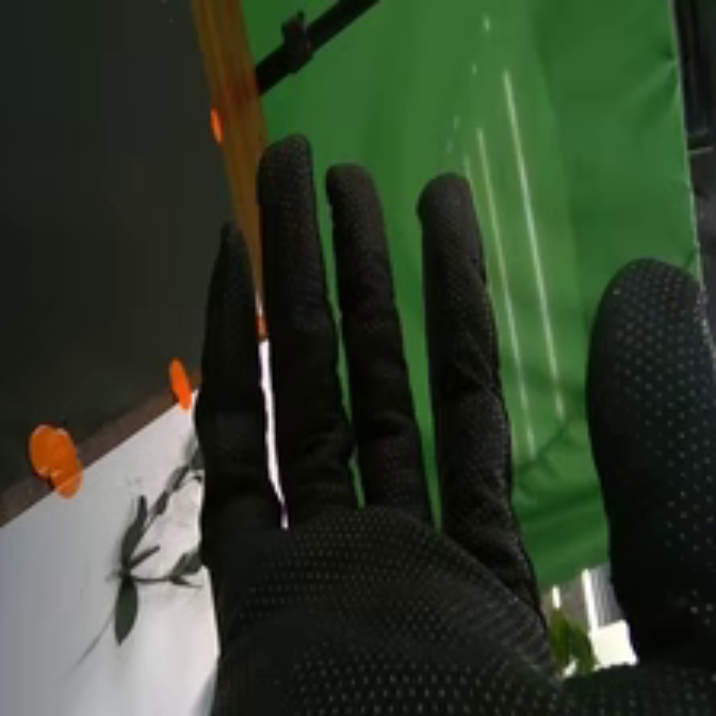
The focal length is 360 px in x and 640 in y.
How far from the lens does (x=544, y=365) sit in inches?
51.18

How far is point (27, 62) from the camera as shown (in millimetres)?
177

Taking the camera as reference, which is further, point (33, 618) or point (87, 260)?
point (87, 260)

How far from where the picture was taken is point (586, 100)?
1.202 meters

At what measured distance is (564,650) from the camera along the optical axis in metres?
2.483

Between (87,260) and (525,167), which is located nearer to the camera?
(87,260)

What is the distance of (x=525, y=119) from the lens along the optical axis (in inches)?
48.71

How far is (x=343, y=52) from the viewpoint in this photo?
1.244 meters

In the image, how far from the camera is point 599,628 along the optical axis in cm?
296.6

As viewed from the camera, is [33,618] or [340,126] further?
[340,126]

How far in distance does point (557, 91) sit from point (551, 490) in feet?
2.595

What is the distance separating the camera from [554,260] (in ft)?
4.165

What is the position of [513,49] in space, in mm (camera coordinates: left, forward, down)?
(-504, 1196, -575)

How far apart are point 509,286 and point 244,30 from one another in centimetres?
109.1

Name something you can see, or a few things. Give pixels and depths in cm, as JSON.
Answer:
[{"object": "leafy sprig", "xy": [132, 564], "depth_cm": 18.2}]

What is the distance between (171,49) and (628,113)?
139.6 cm

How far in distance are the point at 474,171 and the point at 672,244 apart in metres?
0.659

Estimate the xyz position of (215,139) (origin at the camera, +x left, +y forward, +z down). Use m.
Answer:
(0.137, 0.337, -0.114)
